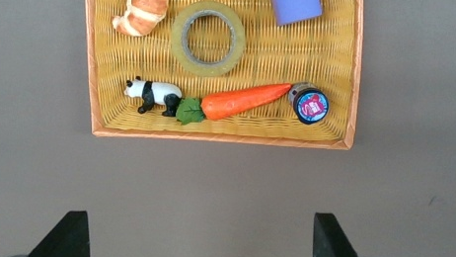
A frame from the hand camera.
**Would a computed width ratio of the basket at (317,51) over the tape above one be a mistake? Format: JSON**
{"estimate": "no"}

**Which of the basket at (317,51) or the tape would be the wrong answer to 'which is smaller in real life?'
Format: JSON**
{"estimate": "the basket"}

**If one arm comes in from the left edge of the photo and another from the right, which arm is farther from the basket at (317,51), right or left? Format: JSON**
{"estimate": "left"}

